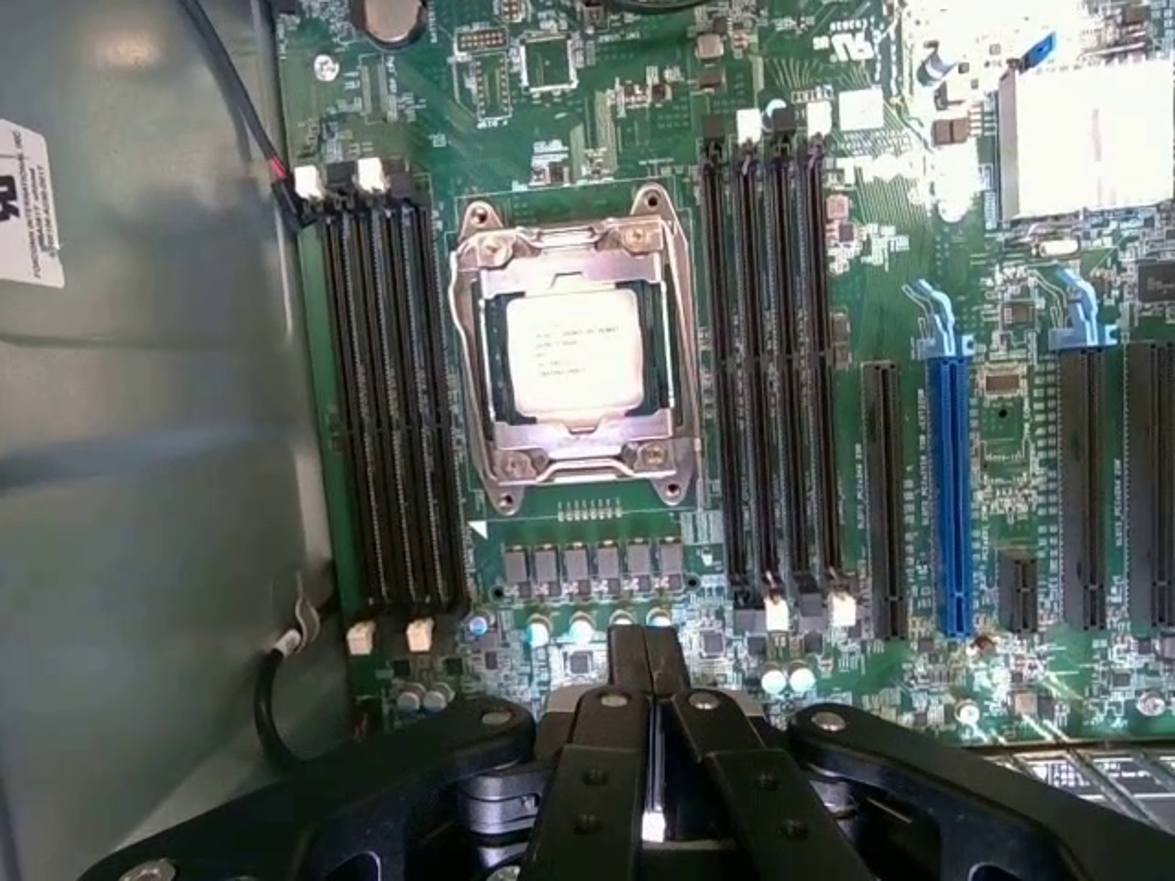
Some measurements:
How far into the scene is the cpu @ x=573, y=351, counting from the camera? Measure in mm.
231 mm
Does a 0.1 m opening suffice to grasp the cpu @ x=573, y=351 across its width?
yes
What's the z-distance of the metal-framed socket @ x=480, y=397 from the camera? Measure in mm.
239 mm
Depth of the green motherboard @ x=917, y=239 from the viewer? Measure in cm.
22.6 cm
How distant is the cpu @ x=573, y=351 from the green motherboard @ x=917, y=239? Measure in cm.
11.4 cm
